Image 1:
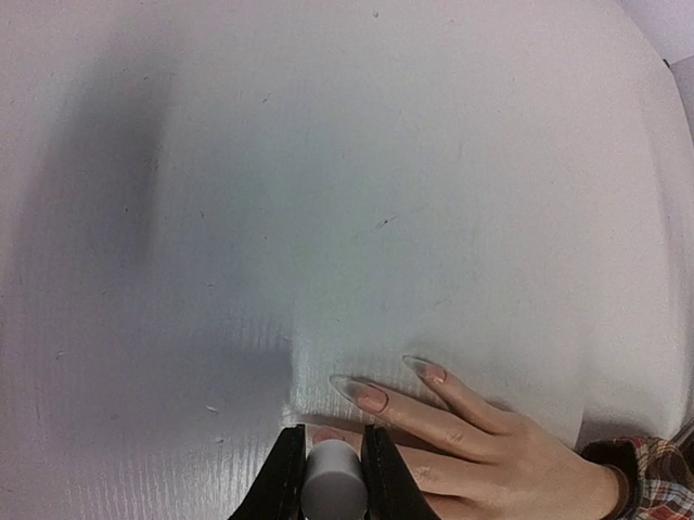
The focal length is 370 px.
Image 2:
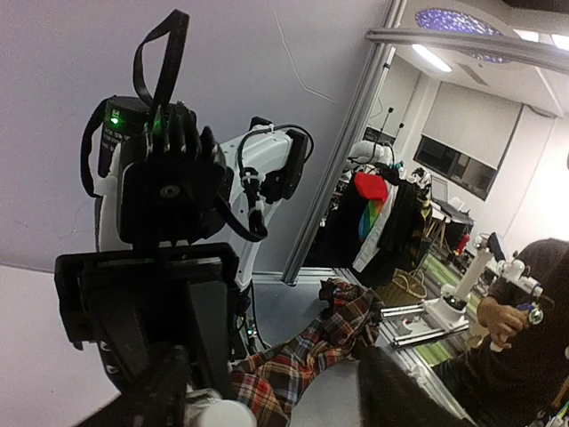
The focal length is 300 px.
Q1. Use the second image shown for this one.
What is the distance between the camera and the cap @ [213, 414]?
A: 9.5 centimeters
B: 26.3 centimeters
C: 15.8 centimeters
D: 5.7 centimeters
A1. A

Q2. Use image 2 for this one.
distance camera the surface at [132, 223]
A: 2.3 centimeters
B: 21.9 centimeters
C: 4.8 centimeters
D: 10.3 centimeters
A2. D

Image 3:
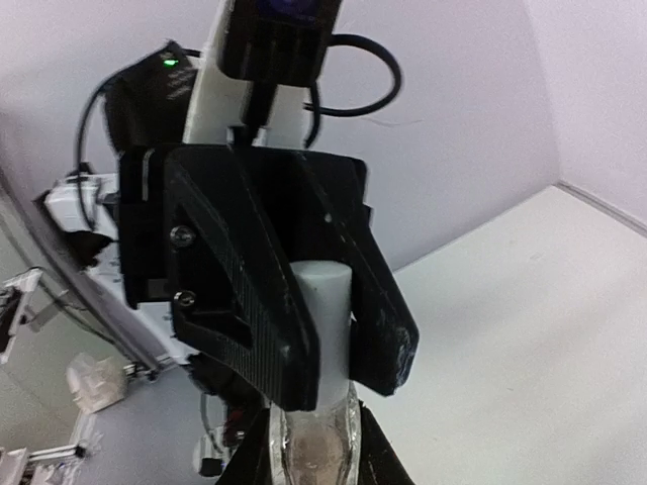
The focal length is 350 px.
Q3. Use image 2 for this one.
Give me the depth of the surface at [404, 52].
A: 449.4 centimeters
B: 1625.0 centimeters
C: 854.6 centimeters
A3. A

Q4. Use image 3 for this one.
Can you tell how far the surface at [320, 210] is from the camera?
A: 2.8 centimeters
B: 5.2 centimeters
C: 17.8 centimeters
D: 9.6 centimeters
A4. D

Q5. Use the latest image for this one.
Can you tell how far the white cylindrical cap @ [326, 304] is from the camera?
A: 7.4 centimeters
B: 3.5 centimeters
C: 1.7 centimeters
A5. A

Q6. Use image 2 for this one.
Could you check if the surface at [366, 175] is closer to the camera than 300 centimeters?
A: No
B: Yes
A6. B

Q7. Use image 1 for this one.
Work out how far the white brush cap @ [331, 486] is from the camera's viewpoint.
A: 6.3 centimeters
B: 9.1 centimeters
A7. A

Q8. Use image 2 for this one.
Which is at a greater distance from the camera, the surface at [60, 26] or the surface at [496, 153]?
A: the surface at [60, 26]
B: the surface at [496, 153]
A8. B

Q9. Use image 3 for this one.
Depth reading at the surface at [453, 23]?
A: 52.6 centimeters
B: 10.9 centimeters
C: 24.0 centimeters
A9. A

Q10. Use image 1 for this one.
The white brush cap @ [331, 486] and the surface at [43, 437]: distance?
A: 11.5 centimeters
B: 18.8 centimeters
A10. A

